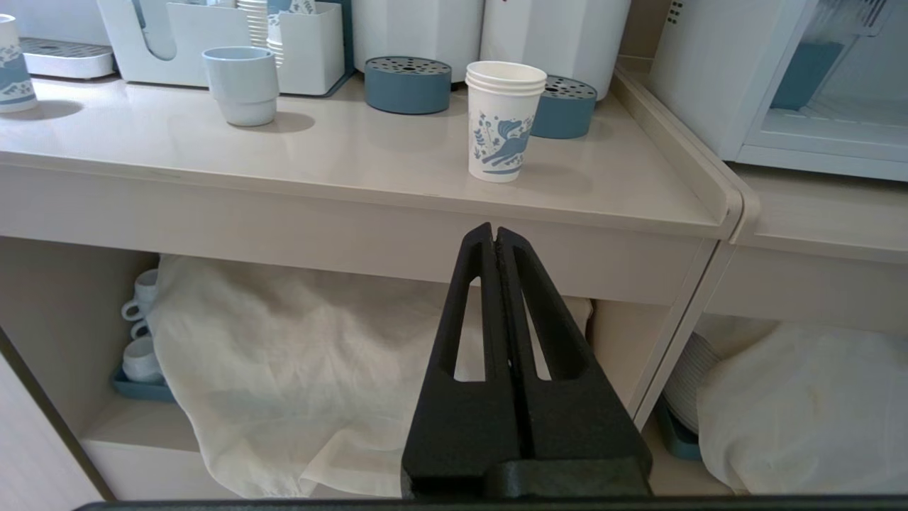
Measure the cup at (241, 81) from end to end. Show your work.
True size ≈ 9.4 cm
Edge pixels: (237, 46), (247, 125)
Size in the image = sqrt((247 - 237)^2 + (125 - 46)^2) = 80 px
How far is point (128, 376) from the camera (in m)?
0.78
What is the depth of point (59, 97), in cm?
55.8
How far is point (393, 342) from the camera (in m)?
0.69
